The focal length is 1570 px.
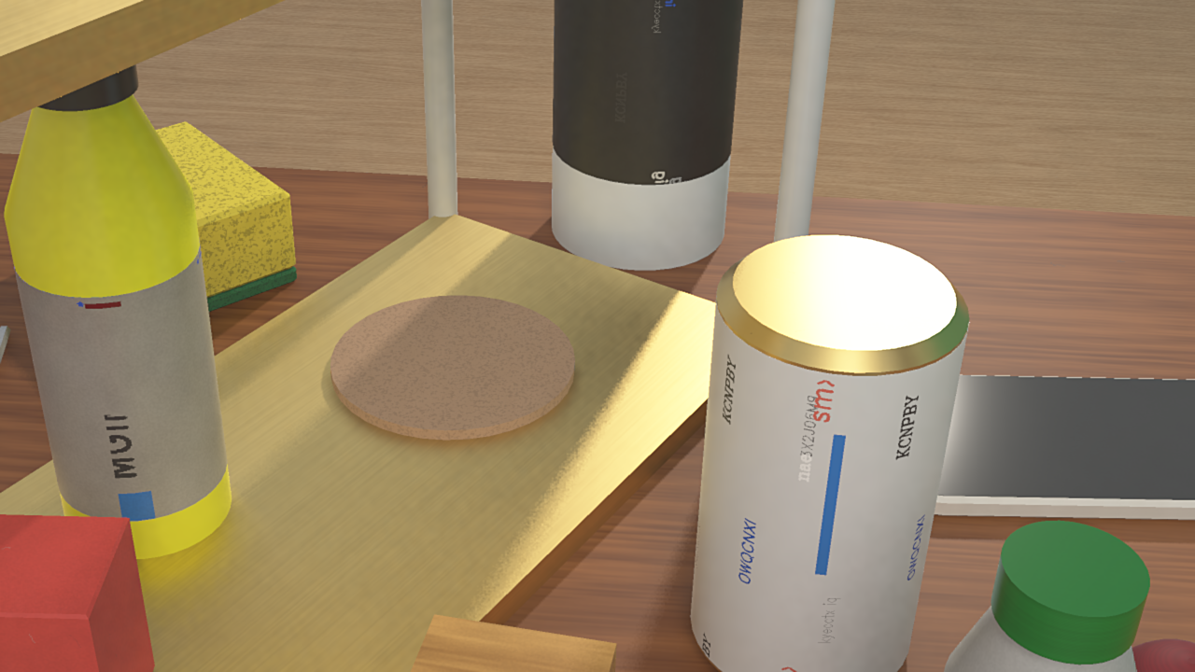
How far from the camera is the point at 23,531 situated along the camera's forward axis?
1.331ft

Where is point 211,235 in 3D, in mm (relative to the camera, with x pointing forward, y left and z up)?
(604, 149, 39)

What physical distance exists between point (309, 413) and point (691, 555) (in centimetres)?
14.4

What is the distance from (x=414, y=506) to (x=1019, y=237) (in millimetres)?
322

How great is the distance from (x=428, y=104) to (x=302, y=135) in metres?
1.848

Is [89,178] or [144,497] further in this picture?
[144,497]

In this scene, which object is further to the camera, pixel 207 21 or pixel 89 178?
pixel 89 178

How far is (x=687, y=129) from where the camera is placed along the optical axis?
2.054 ft

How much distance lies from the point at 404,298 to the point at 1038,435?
24.3cm

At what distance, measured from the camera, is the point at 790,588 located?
425 mm

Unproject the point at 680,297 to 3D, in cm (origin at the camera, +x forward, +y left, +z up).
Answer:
(61.9, -3.3, 1.5)

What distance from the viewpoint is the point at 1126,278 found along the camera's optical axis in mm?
662

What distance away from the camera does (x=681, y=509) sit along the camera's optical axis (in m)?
0.525

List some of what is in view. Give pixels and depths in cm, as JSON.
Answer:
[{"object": "coaster", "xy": [453, 367], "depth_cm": 56.6}, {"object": "bottle", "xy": [119, 317], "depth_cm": 43.4}]

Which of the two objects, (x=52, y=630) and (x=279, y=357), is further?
(x=279, y=357)

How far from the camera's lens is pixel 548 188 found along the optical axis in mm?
717

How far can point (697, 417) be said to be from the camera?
55.9 centimetres

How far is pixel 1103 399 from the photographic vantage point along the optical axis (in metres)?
0.572
